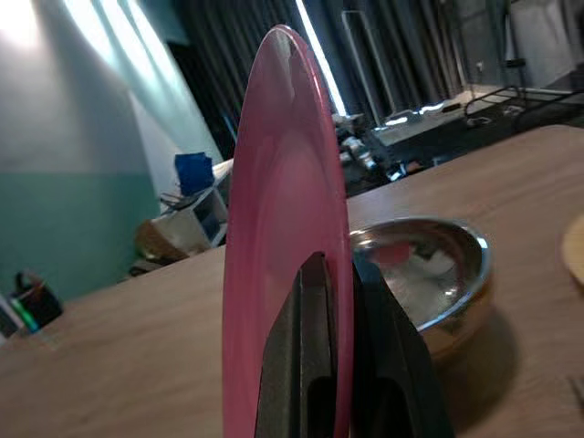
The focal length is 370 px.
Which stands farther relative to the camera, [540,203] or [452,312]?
[540,203]

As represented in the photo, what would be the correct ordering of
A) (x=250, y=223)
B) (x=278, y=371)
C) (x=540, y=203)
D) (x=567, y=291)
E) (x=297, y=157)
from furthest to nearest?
1. (x=540, y=203)
2. (x=567, y=291)
3. (x=250, y=223)
4. (x=297, y=157)
5. (x=278, y=371)

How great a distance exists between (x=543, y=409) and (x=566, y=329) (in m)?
0.07

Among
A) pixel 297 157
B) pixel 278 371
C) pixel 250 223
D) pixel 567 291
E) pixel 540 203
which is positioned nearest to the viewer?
pixel 278 371

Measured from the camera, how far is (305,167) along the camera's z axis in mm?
140

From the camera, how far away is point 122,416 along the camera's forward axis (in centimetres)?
36.1

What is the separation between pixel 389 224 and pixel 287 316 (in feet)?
0.80

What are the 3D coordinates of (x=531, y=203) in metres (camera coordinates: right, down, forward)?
(0.262, -0.013, 0.405)

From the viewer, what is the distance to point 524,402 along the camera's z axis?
21.5cm

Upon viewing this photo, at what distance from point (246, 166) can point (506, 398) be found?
20.7 cm

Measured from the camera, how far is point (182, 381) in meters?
0.37

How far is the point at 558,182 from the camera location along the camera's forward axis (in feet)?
1.39

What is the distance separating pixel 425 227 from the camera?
0.29 meters

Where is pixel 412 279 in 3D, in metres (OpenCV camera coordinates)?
(0.091, 0.049, 0.282)

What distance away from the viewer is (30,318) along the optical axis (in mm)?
741

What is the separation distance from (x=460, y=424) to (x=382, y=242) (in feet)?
0.45

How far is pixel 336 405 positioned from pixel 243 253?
146 millimetres

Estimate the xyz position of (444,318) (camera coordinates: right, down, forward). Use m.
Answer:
(0.080, 0.054, 0.196)

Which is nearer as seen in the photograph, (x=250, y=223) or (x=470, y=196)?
(x=250, y=223)

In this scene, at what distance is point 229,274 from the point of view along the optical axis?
0.21m

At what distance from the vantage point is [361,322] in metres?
0.07

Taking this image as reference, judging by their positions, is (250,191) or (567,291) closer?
(250,191)

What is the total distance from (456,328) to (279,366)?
16.1cm
